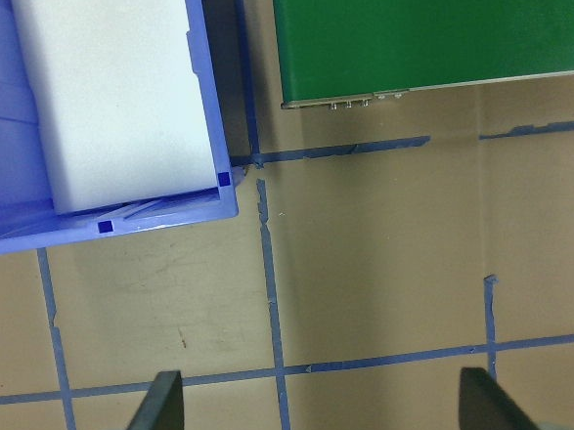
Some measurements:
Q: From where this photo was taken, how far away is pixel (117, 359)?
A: 508 millimetres
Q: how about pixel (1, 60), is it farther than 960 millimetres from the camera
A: no
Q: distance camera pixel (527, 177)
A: 489 millimetres
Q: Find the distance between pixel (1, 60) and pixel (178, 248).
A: 240 millimetres
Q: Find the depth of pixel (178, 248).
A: 493 millimetres
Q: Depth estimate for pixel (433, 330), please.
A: 509 millimetres
